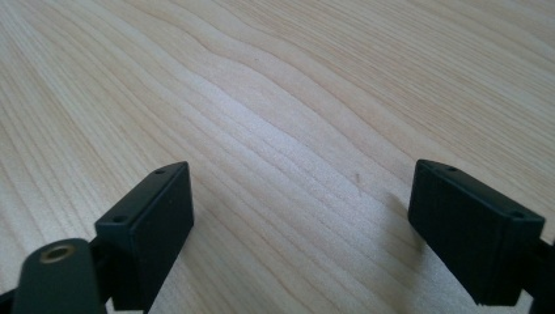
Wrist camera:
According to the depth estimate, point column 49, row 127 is 0.120 m from the camera.
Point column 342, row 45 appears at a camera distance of 0.147 m.
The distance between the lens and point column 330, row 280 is 0.092 m.
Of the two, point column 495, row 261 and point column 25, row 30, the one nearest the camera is point column 495, row 261.
